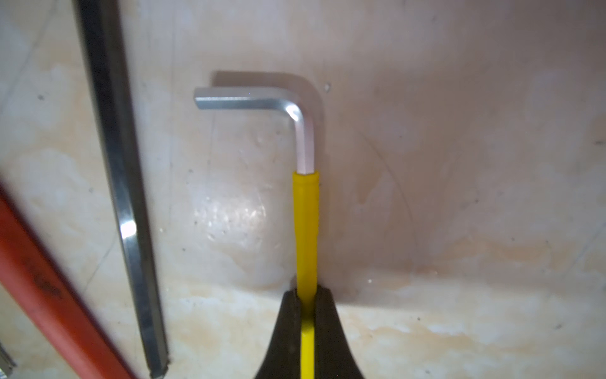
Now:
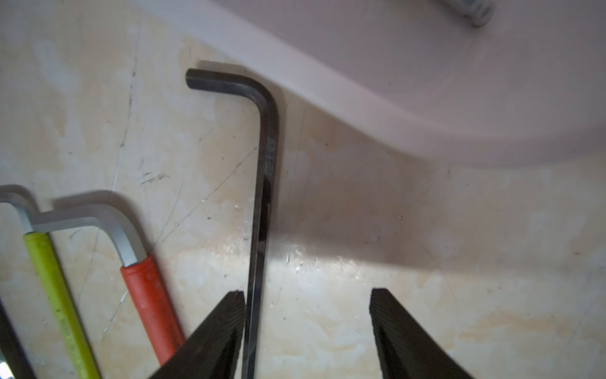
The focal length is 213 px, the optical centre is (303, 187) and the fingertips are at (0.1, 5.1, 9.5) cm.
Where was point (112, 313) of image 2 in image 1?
out of view
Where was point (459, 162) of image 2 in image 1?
out of view
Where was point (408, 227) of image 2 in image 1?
[340, 105]
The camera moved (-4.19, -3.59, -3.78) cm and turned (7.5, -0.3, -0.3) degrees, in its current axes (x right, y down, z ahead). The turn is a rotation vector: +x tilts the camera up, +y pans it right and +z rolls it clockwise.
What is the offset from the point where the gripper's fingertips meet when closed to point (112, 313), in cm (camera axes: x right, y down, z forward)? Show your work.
In image 1: out of view, so can't triangulate
Depth by eye: about 13.4 cm
Right of the camera: about -12.1 cm
Down from the camera: about 7.4 cm
Offset = (right, down, depth) - fingertips = (-12.1, 7.4, 13.4) - (0.1, 5.1, 9.5) = (-12.2, 2.3, 3.9) cm
Between the fingers? no
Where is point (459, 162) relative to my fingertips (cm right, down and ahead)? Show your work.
In image 1: out of view, so can't triangulate
Depth by eye: about 10.2 cm
Right of the camera = (x - centre x) * depth / focal length = (459 - 303) * 10.2 / 213 = 7.5 cm
Down from the camera = (y - centre y) * depth / focal length = (162 - 187) * 10.2 / 213 = -1.2 cm
Offset = (right, down, depth) - fingertips = (7.5, -1.2, 10.2) - (0.1, 5.1, 9.5) = (7.4, -6.3, 0.7) cm
Between the fingers? no
